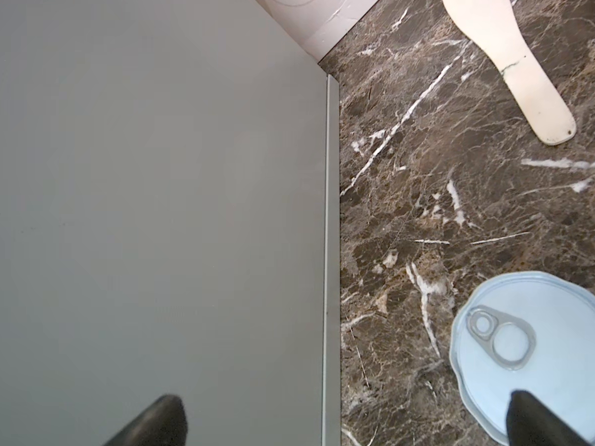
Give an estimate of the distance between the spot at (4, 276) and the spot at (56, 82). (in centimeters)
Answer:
9.8 centimeters.
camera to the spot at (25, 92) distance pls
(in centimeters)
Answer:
18.8 centimeters.
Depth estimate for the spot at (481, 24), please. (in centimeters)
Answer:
28.6 centimeters.
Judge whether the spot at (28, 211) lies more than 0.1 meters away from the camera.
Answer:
Yes.
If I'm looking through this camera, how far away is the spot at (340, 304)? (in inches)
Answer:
12.1 inches.
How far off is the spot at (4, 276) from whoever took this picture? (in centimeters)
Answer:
16.3 centimeters.
